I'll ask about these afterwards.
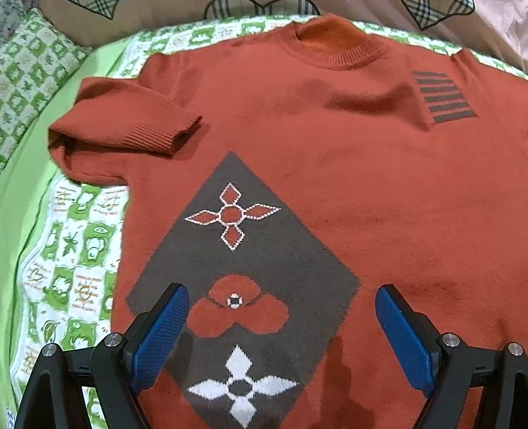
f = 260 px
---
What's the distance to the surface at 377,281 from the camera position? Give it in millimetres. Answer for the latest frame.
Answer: 179 millimeters
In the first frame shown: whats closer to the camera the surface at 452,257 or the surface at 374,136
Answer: the surface at 452,257
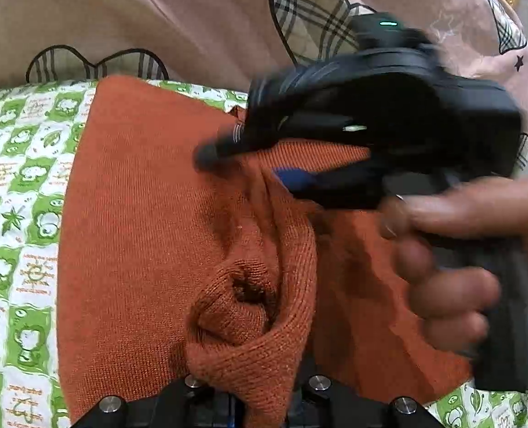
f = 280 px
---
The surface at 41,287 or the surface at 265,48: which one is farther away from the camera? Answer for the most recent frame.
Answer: the surface at 265,48
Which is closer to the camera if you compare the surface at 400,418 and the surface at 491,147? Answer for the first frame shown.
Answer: the surface at 400,418
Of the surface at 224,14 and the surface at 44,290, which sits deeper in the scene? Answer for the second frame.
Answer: the surface at 224,14
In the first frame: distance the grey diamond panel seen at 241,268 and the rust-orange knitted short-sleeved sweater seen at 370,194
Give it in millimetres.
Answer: 128 millimeters
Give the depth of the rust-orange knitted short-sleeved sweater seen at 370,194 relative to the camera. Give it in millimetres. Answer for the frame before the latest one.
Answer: 215 millimeters
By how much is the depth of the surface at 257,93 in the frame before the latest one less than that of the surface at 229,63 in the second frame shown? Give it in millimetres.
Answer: 53 millimeters
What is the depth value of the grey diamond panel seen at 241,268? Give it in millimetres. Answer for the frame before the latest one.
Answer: 194 millimeters
